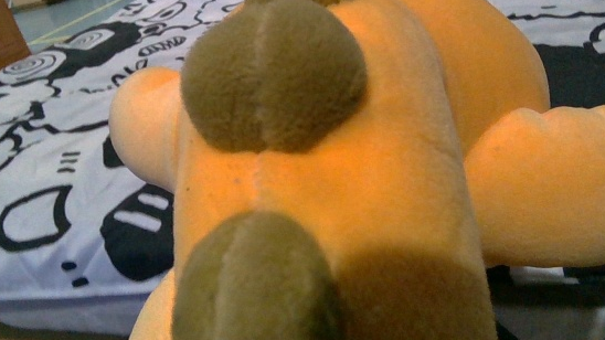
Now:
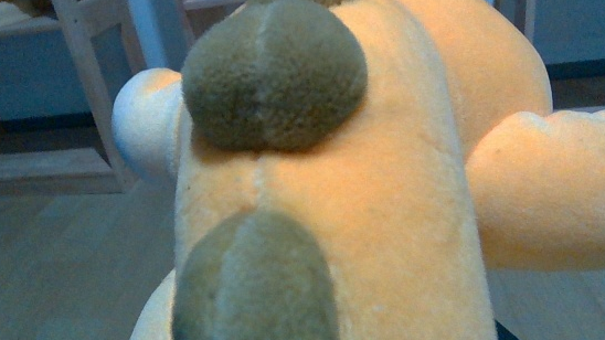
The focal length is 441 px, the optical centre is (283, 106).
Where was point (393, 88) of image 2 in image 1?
moved
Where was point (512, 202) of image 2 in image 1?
moved
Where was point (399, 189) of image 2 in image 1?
moved
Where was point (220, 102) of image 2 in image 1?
moved
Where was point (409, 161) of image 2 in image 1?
moved
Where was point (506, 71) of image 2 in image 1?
moved
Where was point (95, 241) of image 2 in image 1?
hidden
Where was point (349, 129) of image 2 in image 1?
moved
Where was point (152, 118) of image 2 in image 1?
moved
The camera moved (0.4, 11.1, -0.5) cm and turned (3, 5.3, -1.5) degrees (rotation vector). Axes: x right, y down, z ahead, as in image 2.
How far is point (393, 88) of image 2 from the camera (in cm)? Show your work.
In image 1: it moved, so can't triangulate
Depth by eye ≈ 7.2 cm
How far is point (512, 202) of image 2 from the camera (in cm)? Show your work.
In image 1: it moved, so can't triangulate
Depth by eye ≈ 10.4 cm
